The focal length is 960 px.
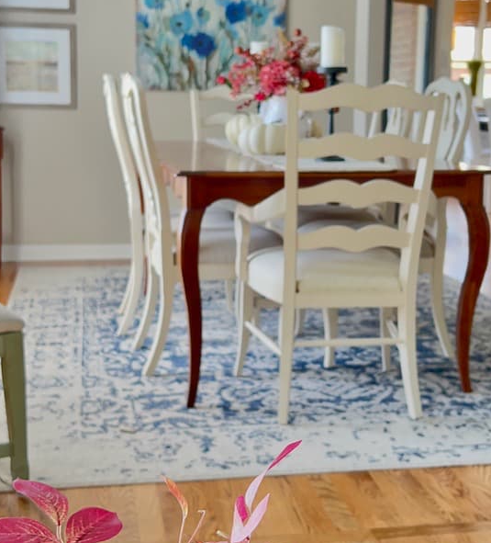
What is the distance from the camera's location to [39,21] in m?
5.64

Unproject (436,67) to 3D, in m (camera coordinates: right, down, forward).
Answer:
(1.27, -1.35, 6.37)

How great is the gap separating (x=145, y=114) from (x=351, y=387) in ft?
3.76

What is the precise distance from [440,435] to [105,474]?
985 mm

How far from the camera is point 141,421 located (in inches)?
114

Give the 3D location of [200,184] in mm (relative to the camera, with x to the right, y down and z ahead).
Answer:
(-137, -266, 2944)

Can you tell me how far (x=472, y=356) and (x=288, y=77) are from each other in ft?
4.19

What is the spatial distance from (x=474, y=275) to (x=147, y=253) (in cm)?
135

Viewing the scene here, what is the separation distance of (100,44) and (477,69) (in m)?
5.88

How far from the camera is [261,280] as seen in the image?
2990 millimetres

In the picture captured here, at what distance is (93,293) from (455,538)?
3009mm

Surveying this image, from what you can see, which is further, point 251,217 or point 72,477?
point 251,217

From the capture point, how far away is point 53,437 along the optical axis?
275cm

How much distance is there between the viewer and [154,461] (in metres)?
2.57

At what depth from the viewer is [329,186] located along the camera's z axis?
9.02ft

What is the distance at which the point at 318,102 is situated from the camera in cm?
265

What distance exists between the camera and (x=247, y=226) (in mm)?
3239

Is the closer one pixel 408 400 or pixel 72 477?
pixel 72 477

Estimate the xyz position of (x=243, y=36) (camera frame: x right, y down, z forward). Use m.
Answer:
(-0.01, -1.43, 5.87)

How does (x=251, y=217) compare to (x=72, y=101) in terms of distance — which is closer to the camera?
(x=251, y=217)

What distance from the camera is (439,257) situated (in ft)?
11.5

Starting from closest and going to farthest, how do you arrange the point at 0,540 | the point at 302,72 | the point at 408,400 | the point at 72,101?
the point at 0,540, the point at 408,400, the point at 302,72, the point at 72,101

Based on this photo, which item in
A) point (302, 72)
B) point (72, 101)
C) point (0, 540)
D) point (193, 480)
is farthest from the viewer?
point (72, 101)
